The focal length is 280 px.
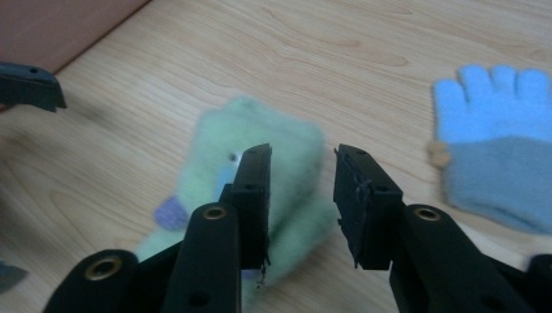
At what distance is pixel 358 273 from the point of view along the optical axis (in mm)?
153

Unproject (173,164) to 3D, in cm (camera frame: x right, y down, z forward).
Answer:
(-6.8, 0.6, 18.8)

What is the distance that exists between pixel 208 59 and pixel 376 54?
0.457 feet

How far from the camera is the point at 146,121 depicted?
0.674 feet

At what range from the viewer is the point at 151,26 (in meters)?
0.256

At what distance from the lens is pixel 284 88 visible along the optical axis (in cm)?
21.8

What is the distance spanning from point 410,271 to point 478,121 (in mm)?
169

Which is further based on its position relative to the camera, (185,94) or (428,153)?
(185,94)

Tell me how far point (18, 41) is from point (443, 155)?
0.973ft

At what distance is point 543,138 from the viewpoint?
17.6 cm

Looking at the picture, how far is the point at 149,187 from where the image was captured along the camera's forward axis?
0.181 m

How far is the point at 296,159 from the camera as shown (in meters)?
0.115

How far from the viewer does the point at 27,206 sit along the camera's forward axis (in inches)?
6.94

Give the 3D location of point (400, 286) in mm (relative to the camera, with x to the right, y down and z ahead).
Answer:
(30, 31, 67)

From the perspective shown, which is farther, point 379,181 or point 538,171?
point 538,171

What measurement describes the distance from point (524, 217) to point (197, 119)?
0.205 m

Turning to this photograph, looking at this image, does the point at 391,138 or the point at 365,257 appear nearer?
the point at 365,257

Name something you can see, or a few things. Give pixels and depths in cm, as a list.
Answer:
- green gloves (293, 159): 11.5 cm
- bench (326, 52): 23.5 cm
